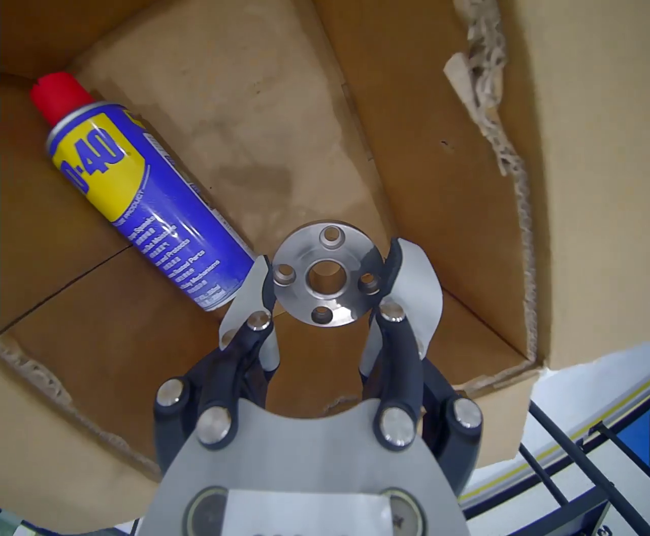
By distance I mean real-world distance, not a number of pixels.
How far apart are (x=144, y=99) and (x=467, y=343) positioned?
0.995ft

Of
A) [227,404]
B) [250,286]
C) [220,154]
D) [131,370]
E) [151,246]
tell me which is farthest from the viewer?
[220,154]

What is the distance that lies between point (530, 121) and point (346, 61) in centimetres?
15.7

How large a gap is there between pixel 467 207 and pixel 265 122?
172 mm

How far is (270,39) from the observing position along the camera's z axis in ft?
0.590

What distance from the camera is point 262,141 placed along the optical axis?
209 millimetres

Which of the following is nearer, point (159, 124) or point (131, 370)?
point (131, 370)

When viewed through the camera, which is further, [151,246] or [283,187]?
[283,187]

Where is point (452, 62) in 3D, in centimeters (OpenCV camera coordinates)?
(5.0, -7.2, 8.1)

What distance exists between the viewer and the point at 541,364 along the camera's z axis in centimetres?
13.0

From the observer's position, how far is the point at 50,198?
0.472 feet

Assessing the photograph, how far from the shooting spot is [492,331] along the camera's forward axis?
15.0cm

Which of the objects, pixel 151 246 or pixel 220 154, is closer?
pixel 151 246

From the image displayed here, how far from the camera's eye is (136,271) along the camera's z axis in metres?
0.189

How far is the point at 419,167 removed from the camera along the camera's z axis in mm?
159

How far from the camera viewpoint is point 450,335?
0.162 m

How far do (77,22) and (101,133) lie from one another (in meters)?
0.082

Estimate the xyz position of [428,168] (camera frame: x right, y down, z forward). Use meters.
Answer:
(0.071, -0.058, 0.148)

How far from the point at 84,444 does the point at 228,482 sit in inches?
5.02

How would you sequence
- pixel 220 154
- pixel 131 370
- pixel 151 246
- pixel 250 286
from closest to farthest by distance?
pixel 250 286, pixel 131 370, pixel 151 246, pixel 220 154

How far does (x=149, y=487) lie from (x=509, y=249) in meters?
0.239

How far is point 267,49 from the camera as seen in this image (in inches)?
7.19

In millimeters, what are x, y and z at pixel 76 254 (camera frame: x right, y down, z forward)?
(-153, -5, 148)
